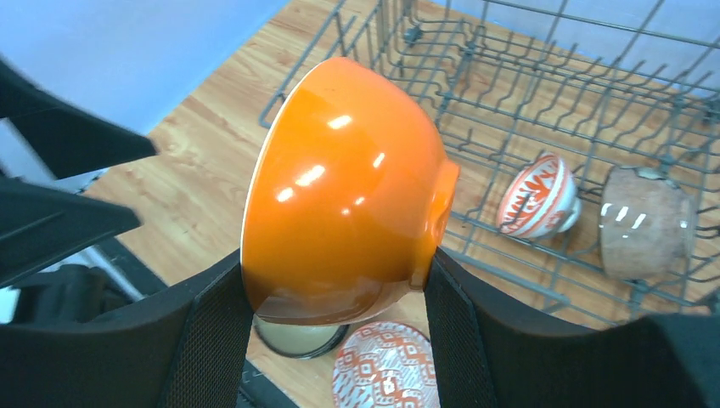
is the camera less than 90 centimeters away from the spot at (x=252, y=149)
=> yes
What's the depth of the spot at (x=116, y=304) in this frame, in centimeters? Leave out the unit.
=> 45.6
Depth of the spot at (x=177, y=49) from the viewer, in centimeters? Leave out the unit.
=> 69.0
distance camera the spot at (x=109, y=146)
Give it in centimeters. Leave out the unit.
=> 27.1
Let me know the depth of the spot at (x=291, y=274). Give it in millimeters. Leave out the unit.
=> 109
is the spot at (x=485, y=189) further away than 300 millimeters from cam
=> yes
